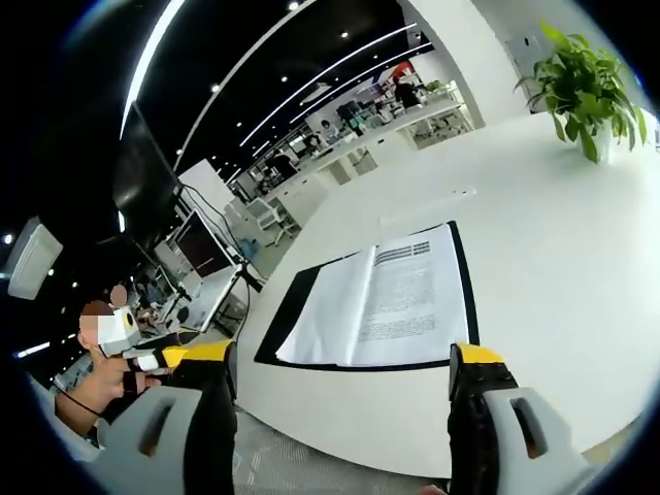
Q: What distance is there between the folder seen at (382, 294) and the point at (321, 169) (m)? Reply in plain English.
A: 2.696 m
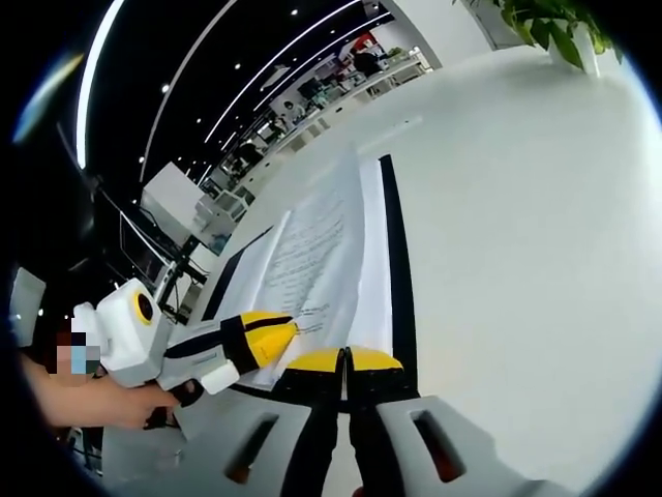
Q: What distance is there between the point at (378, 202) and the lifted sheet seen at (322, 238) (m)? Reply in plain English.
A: 0.076 m
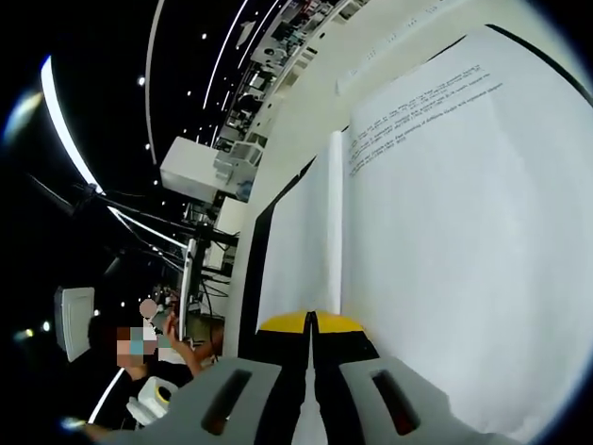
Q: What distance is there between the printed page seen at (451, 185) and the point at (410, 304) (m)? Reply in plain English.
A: 0.058 m
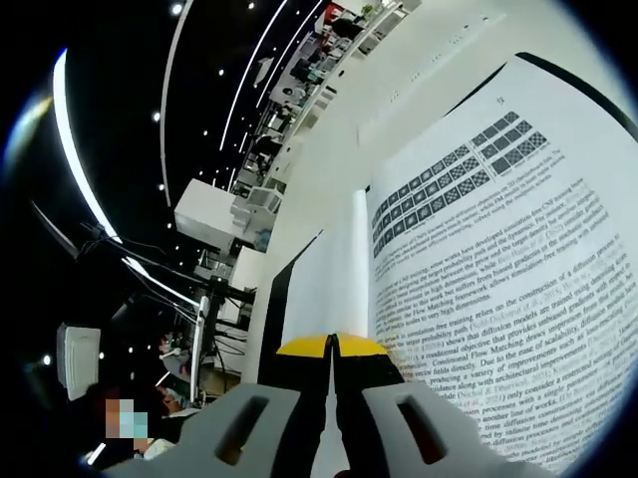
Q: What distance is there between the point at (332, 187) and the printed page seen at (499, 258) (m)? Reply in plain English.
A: 0.258 m
